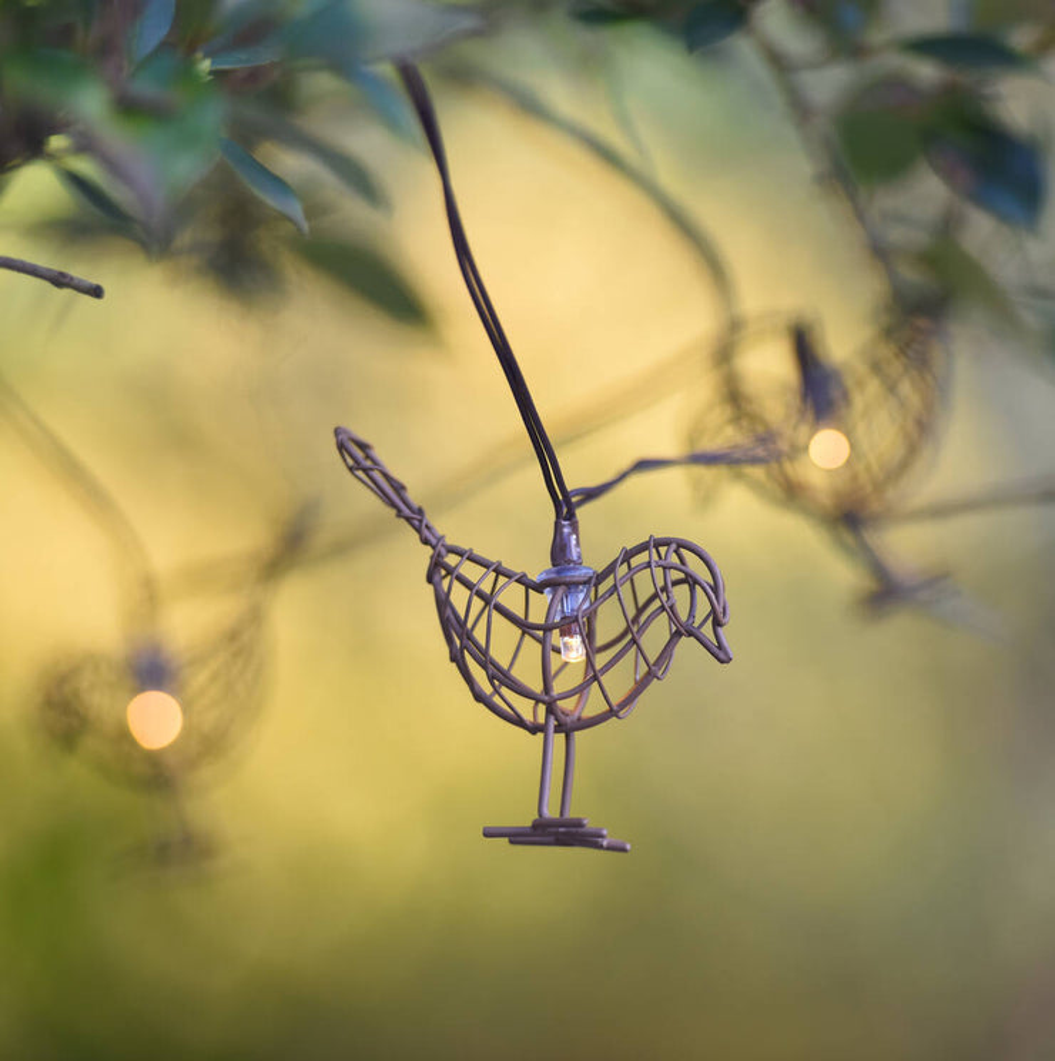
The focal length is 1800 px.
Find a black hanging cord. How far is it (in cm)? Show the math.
Location: (482, 298)
Edges: (401, 63), (563, 516)
Apparent size = √((563 - 401)² + (516 - 63)²) = 481 px
True size ≈ 9.0 cm
Distance from the camera = focal length × true size / apparent size = 1800 × 9.0 / 481 = 33.7 cm
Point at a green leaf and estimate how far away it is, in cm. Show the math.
Location: (314, 150)
Edges: (238, 107), (387, 198)
Apparent size = √((387 - 238)² + (198 - 107)²) = 175 px
True size ≈ 4.0 cm
Distance from the camera = focal length × true size / apparent size = 1800 × 4.0 / 175 = 41.1 cm
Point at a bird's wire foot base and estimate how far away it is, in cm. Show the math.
Location: (556, 834)
Edges: (484, 829), (629, 844)
Apparent size = √((629 - 484)² + (844 - 829)²) = 146 px
True size ≈ 2.7 cm
Distance from the camera = focal length × true size / apparent size = 1800 × 2.7 / 146 = 33.3 cm
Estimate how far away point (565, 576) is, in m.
0.335
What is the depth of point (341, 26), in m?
0.290
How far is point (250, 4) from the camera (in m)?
0.320
